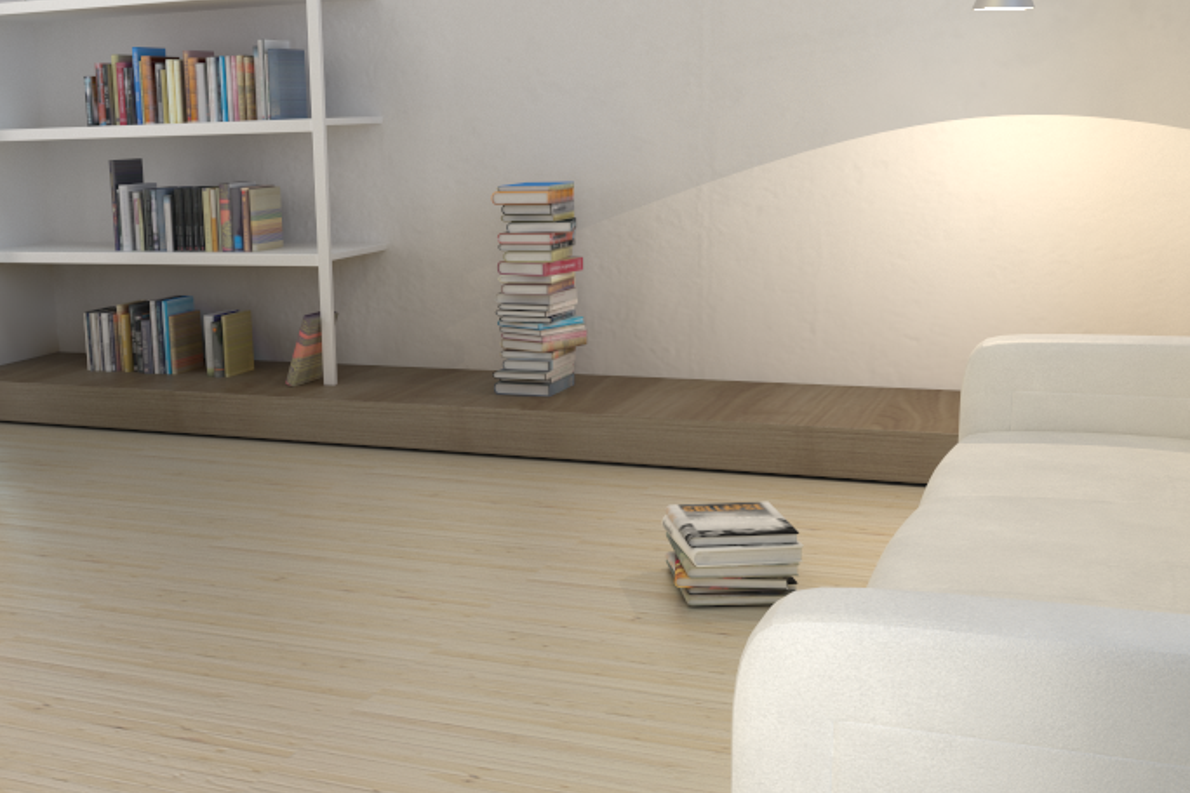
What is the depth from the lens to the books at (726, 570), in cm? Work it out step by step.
Edges: (671, 550), (799, 564)
True size across the line of sight ~ 29.7 cm
Size in pixels = sqrt((799 - 671)**2 + (564 - 550)**2) = 129 px
Focal length ~ 1540 px
Distance from the camera = focal length * true size / size in pixels = 1540 * 29.7 / 129 = 354.6 cm
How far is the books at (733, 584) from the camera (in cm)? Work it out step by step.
Edges: (671, 579), (797, 587)
True size across the line of sight ~ 29.1 cm
Size in pixels = sqrt((797 - 671)**2 + (587 - 579)**2) = 126 px
Distance from the camera = focal length * true size / size in pixels = 1540 * 29.1 / 126 = 355.7 cm
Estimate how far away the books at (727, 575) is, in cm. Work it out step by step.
Edges: (666, 562), (797, 578)
True size across the line of sight ~ 30.5 cm
Size in pixels = sqrt((797 - 666)**2 + (578 - 562)**2) = 132 px
Distance from the camera = focal length * true size / size in pixels = 1540 * 30.5 / 132 = 355.8 cm
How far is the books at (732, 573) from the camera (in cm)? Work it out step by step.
Edges: (667, 560), (797, 574)
True size across the line of sight ~ 30.2 cm
Size in pixels = sqrt((797 - 667)**2 + (574 - 560)**2) = 131 px
Distance from the camera = focal length * true size / size in pixels = 1540 * 30.2 / 131 = 355.0 cm
